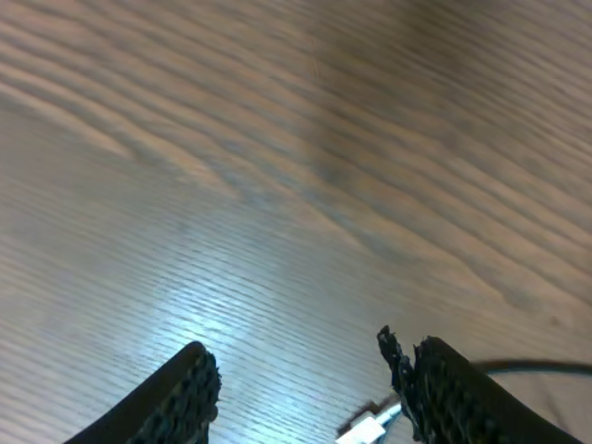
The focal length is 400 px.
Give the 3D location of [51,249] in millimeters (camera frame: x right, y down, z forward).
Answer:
(-132, 15, 222)

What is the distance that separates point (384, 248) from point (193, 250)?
104 millimetres

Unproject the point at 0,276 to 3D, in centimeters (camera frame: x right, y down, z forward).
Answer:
(-16.1, 3.0, 22.4)

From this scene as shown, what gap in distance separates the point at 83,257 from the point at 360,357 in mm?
163

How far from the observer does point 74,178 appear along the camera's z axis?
217mm

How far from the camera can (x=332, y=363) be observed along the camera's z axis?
0.226m

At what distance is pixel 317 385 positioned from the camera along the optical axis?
0.747 ft

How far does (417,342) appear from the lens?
0.224m

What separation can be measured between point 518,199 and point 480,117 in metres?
0.050

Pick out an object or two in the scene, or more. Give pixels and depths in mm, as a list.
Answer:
- white plug [366,423]: 228 mm

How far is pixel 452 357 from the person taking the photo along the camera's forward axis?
0.268ft

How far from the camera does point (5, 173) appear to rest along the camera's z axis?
0.218 metres

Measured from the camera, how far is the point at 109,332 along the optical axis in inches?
8.90

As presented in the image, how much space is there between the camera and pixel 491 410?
0.062 metres

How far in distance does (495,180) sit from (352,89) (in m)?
0.092
